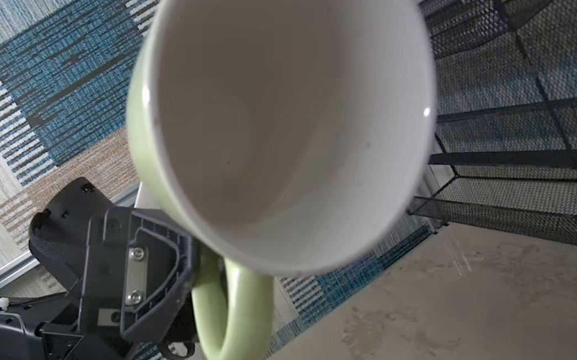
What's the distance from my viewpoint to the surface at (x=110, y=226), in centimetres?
19.5
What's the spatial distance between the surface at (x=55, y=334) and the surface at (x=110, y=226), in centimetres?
14.1
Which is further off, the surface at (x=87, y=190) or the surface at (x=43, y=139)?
surface at (x=43, y=139)
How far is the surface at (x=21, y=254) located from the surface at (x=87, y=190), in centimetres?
48.4
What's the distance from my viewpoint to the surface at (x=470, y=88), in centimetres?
68.1
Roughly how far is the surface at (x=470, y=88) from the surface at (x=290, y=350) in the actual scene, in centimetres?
51.3
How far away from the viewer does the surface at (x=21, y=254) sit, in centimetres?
60.1
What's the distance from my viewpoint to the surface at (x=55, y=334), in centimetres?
26.1
